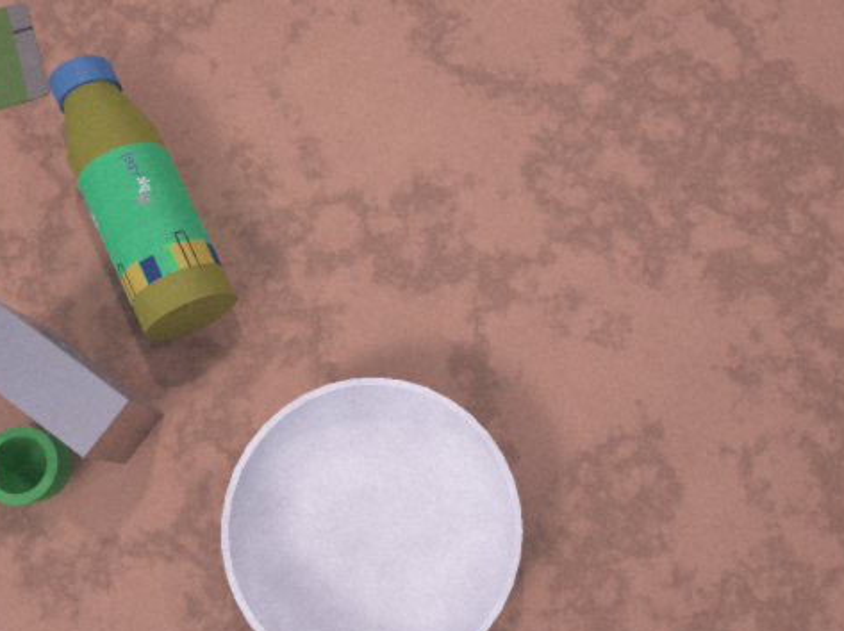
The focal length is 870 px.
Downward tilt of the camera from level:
77°
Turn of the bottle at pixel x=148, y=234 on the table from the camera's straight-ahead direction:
31°
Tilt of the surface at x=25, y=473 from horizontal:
1°
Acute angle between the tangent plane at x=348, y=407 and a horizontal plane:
54°
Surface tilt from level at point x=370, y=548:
0°
